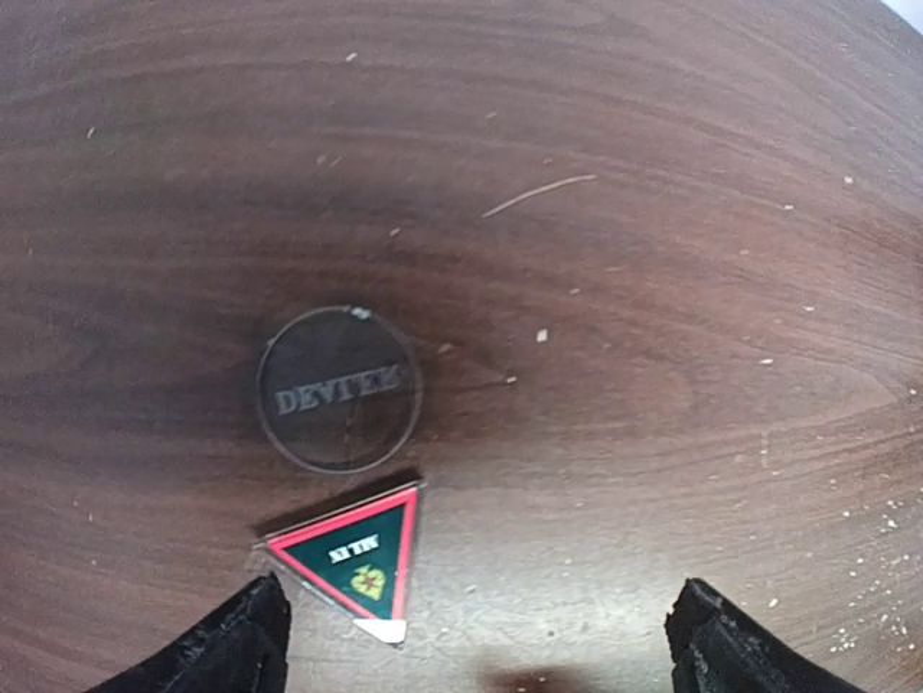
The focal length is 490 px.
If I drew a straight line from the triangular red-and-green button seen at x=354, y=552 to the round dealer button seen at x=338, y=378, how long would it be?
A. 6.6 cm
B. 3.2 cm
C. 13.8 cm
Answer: A
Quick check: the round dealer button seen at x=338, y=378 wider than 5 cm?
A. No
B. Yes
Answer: B
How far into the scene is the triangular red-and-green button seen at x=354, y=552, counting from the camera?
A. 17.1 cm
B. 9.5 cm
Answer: A
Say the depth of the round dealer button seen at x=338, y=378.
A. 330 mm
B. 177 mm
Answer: B
